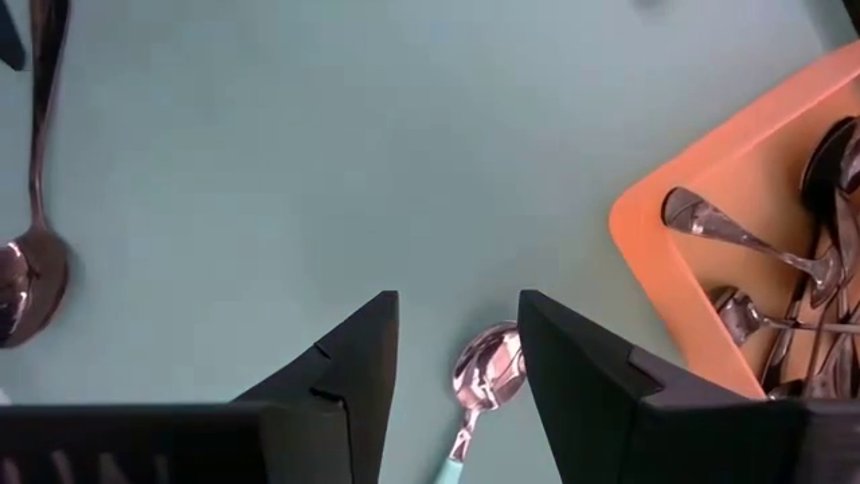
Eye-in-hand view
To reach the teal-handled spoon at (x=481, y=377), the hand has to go right.
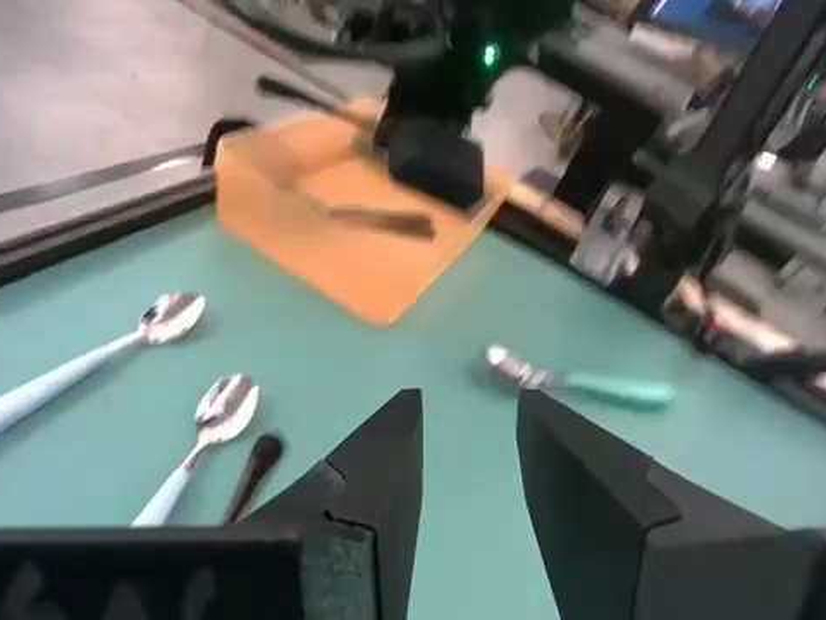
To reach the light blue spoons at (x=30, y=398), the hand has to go left.
